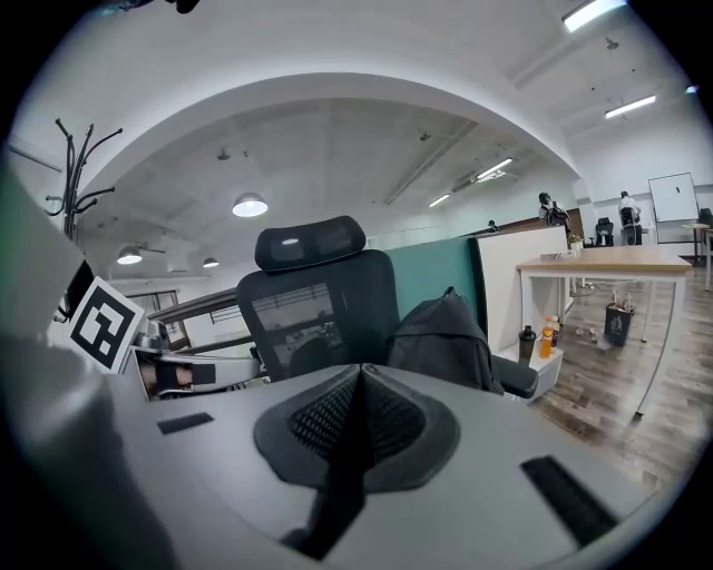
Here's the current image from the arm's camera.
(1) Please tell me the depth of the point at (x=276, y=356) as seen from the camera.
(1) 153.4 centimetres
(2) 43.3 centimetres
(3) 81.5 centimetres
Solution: (2) 43.3 centimetres
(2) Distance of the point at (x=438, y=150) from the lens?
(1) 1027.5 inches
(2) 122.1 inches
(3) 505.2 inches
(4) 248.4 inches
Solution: (2) 122.1 inches
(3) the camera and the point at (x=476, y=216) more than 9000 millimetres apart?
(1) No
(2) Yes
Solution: (1) No
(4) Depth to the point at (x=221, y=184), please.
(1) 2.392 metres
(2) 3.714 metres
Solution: (1) 2.392 metres
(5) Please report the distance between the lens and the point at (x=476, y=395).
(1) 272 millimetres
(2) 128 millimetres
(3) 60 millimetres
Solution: (3) 60 millimetres
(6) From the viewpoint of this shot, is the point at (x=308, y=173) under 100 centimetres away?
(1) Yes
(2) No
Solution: (2) No
